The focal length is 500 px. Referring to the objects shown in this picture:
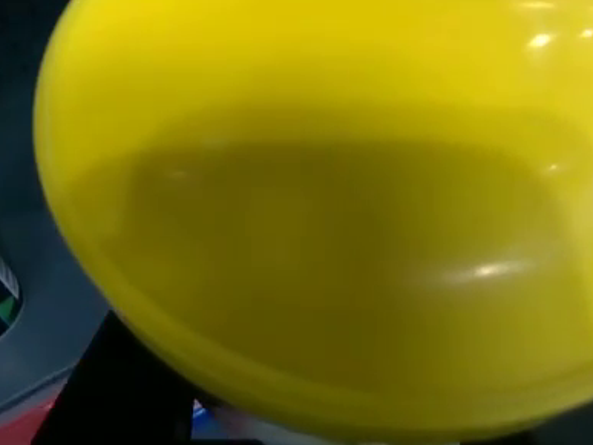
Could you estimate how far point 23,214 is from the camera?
371 mm

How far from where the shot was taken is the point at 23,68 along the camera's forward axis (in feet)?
1.49

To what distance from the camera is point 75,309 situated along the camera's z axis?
0.33 metres

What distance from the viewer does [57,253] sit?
0.35 m

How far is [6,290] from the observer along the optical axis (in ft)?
1.00

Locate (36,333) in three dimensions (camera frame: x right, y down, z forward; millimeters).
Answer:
(-168, 72, 314)

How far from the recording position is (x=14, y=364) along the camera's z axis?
0.30 metres

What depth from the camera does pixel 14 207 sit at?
374mm

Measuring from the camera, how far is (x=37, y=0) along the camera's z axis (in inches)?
16.89

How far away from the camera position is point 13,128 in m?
0.42
